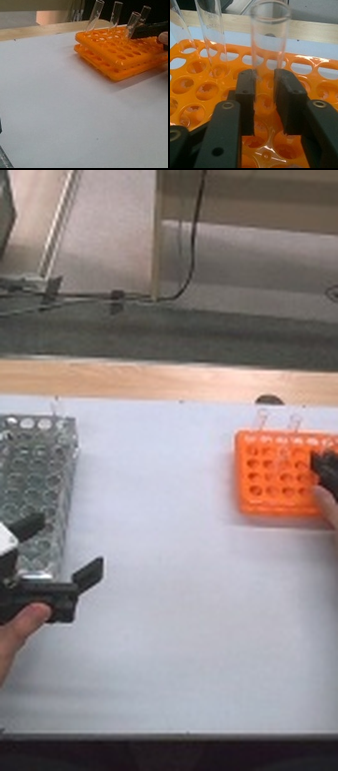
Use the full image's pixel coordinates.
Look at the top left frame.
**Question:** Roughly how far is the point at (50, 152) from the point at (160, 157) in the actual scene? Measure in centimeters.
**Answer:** It comes to 13.7 centimeters.

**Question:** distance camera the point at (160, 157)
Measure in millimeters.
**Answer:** Its depth is about 253 millimeters.

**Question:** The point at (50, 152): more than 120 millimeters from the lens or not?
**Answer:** yes

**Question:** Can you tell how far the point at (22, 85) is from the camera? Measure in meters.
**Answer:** About 0.309 meters from the camera.

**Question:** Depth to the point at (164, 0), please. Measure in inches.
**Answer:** Approximately 46.2 inches.

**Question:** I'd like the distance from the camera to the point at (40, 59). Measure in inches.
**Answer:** 15.1 inches.

